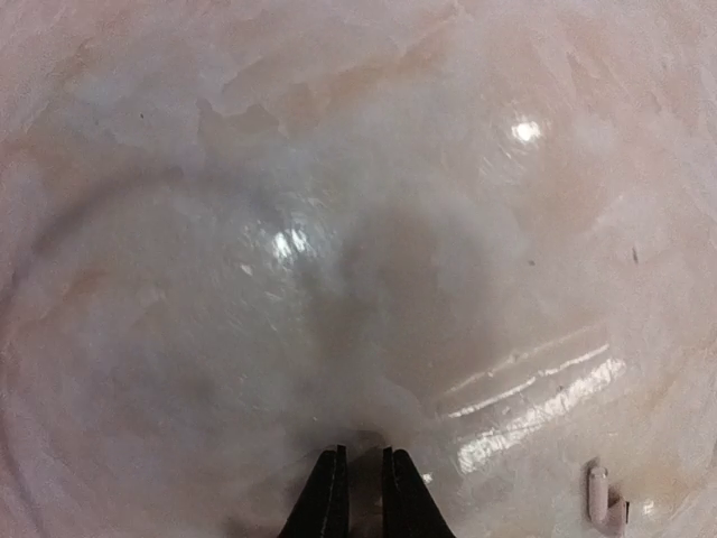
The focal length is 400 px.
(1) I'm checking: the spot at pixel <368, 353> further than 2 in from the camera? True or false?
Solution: true
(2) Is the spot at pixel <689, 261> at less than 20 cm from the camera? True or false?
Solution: true
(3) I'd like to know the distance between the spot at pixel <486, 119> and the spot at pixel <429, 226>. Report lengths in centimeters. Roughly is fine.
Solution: approx. 3 cm
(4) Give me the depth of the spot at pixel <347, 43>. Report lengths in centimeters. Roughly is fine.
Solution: approx. 9 cm
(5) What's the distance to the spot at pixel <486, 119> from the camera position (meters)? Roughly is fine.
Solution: approx. 0.10 m
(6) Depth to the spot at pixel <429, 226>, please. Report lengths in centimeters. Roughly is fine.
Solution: approx. 9 cm
